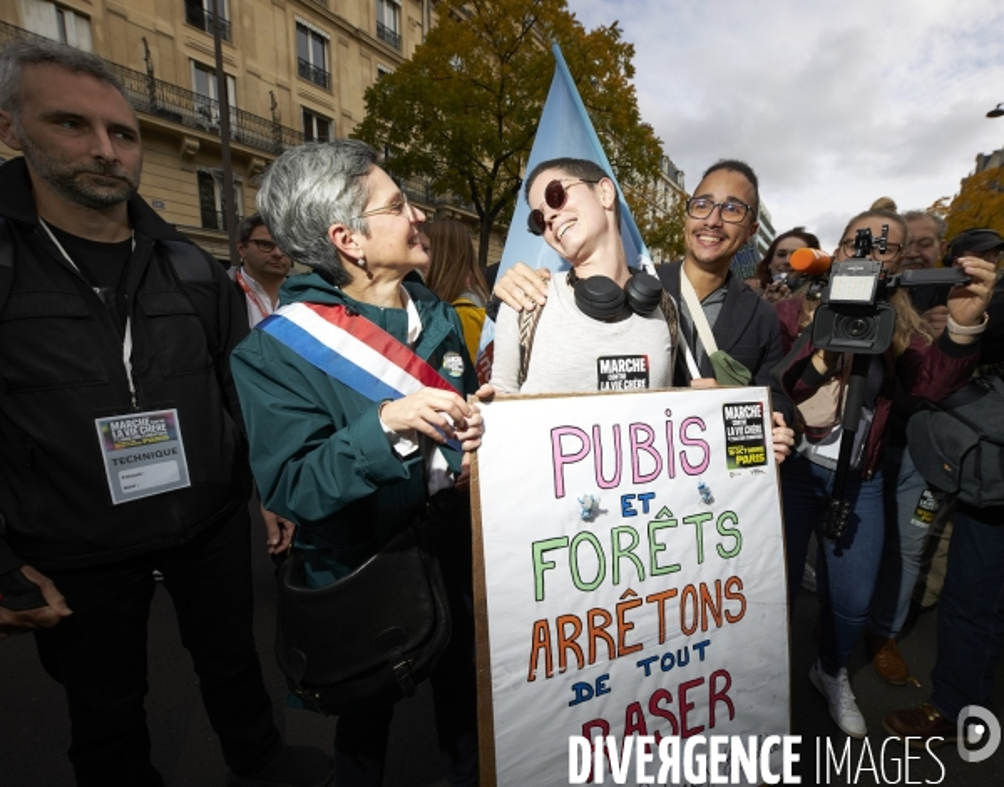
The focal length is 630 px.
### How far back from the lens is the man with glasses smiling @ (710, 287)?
It's 1482mm away.

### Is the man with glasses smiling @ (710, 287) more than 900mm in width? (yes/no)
no

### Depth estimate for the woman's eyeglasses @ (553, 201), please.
The depth is 1194mm.

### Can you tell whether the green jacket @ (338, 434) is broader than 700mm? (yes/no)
no

